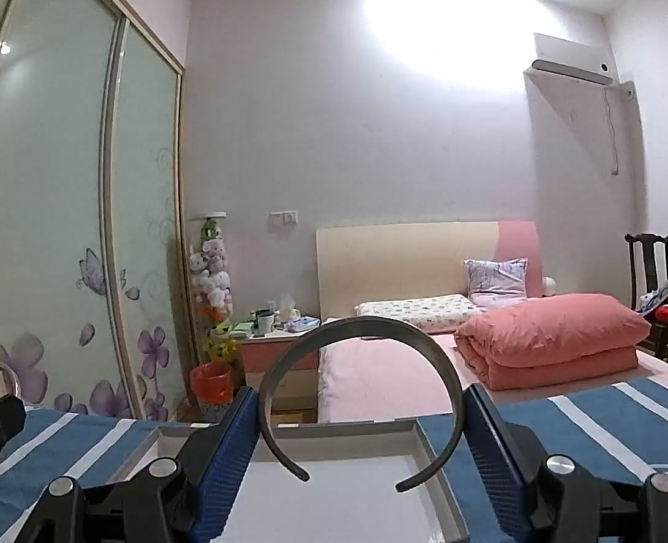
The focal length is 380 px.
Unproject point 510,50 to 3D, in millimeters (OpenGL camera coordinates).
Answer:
(1275, 1691, -2262)

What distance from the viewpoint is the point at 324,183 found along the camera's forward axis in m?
2.343

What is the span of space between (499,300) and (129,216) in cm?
207.7

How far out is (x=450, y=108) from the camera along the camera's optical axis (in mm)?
2304

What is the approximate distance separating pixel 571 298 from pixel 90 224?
2023 mm

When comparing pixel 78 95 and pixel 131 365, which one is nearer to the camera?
pixel 78 95

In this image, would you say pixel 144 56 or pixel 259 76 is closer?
pixel 144 56

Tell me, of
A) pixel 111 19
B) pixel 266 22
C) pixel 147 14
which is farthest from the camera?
pixel 266 22

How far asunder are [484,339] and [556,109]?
2116mm

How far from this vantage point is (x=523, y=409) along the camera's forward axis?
0.452 m

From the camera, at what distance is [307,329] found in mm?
2124

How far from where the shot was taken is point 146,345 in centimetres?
175.3

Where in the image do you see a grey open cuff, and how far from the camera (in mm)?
[357,329], 139 mm

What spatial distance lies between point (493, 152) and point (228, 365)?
2196mm

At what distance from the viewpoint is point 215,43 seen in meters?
2.264

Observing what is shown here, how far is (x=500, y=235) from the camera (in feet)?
7.508

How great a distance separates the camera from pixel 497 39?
2.256 m

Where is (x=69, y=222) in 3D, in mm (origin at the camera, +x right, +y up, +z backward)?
(-1046, 208, -1218)
